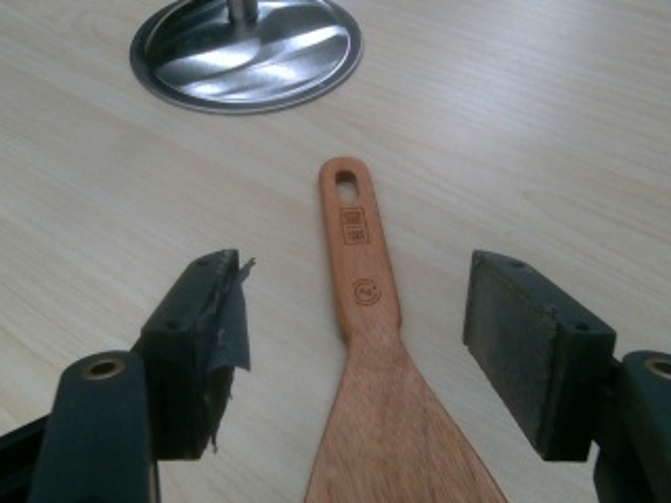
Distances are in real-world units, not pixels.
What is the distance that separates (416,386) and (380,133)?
0.467ft

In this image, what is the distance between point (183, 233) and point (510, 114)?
19.1 cm

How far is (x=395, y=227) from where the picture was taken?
0.695 feet

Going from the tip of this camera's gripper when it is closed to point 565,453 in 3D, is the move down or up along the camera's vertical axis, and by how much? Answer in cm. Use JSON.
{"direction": "down", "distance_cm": 2.6}

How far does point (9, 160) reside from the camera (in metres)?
0.227

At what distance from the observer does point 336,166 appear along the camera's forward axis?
222 millimetres

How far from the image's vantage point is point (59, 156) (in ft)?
0.753

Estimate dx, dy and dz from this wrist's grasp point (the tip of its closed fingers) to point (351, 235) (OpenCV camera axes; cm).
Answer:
(0.4, -1.3, 8.3)

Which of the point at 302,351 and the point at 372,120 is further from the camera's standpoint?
the point at 372,120

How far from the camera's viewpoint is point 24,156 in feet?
0.750

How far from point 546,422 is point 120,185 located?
21.1 centimetres

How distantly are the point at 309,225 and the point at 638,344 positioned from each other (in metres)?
0.142

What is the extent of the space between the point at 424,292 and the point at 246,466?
0.316 ft

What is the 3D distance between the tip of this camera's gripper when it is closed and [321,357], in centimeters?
7.1

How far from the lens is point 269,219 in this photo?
21.2cm

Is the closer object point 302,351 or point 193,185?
point 302,351

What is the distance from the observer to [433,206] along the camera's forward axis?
0.722ft

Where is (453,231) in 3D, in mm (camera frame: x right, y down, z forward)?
(54, -9, 212)

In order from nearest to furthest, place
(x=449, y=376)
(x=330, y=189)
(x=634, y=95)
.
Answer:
1. (x=449, y=376)
2. (x=330, y=189)
3. (x=634, y=95)

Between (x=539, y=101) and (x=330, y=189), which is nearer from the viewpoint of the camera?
(x=330, y=189)

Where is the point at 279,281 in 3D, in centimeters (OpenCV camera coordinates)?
(-2.4, 1.3, 19.2)

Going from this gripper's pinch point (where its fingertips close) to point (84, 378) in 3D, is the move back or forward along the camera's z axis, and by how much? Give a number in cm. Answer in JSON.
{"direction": "back", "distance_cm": 5.1}

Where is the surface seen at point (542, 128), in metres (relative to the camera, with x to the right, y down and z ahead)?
(0.113, -0.068, 0.256)

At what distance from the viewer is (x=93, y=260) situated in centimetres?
19.4

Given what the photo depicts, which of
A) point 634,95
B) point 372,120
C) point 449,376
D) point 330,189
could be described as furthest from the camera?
point 634,95

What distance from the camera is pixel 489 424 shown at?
16.3cm

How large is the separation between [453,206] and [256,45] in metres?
0.160
